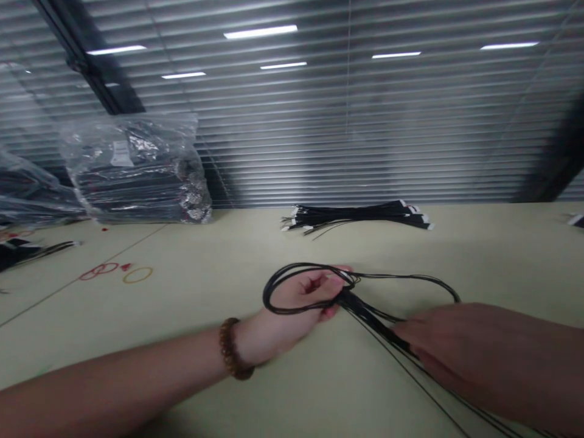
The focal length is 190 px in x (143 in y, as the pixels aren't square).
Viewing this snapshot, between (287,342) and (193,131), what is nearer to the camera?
(287,342)

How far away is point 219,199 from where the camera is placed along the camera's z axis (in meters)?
0.649

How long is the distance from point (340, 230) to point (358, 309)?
0.801ft

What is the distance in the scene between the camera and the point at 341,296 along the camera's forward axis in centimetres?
21.0

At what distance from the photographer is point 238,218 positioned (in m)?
0.535

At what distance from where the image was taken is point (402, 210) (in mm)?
480

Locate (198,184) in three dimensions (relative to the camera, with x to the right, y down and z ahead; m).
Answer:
(-0.229, -0.112, 0.502)

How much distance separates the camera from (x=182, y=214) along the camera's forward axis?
50.7 cm

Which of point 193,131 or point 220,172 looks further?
point 220,172

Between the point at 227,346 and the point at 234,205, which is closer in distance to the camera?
the point at 227,346

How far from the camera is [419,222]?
1.357 feet

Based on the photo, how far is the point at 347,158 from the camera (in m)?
0.497

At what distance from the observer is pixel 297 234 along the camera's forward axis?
0.430 m

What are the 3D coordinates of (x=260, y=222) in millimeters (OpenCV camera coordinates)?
(-79, 11, 500)

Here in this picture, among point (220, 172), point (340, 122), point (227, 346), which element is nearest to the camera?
point (227, 346)

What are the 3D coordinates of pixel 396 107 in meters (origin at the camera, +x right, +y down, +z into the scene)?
(0.231, -0.327, 0.413)

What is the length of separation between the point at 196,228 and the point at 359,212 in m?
0.421

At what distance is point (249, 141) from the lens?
1.691 ft

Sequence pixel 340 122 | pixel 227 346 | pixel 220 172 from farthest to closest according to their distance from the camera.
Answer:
pixel 220 172, pixel 340 122, pixel 227 346

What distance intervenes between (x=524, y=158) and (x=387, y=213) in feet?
1.262

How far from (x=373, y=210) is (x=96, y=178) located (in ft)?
2.286

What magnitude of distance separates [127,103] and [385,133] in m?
0.595

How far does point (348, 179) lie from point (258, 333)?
50.9cm
